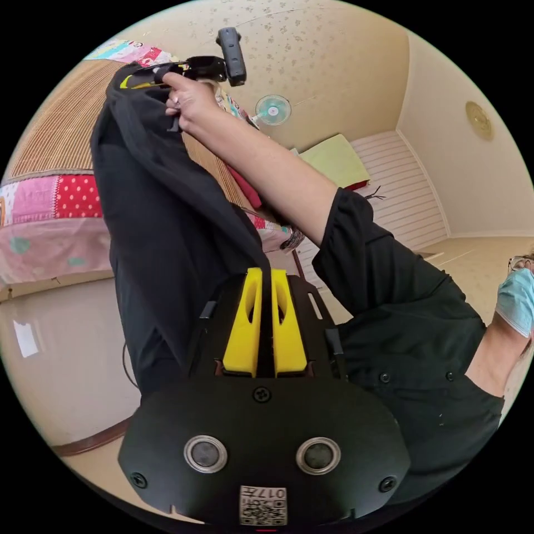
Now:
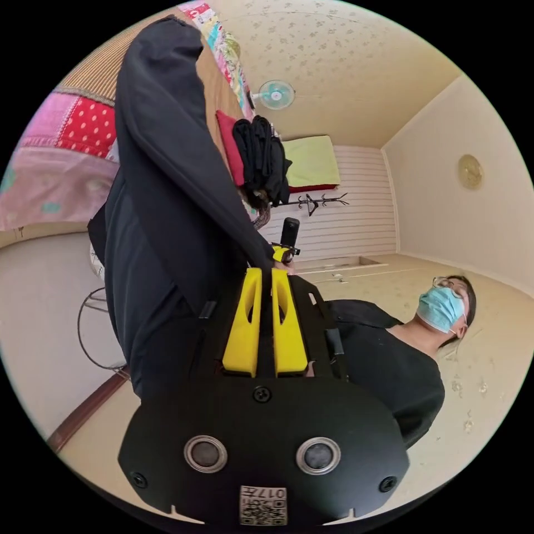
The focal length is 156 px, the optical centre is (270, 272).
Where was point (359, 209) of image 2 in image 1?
[398, 200]
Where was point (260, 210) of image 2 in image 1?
[291, 226]
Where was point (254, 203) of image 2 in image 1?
[281, 220]
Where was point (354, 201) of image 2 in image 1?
[389, 193]
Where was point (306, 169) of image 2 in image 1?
[332, 173]
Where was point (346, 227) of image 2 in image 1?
[390, 222]
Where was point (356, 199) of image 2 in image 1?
[391, 190]
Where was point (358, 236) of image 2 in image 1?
[404, 229]
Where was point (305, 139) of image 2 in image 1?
[320, 145]
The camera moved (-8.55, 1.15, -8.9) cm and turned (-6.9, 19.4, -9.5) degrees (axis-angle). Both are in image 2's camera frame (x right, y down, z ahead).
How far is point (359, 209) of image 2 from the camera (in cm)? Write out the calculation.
Match in image 1: (398, 200)
Lens distortion: too large to triangulate
Depth ≈ 291.7 cm
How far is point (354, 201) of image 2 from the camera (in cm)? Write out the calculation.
Match in image 1: (389, 193)
Lens distortion: too large to triangulate
Depth ≈ 288.1 cm
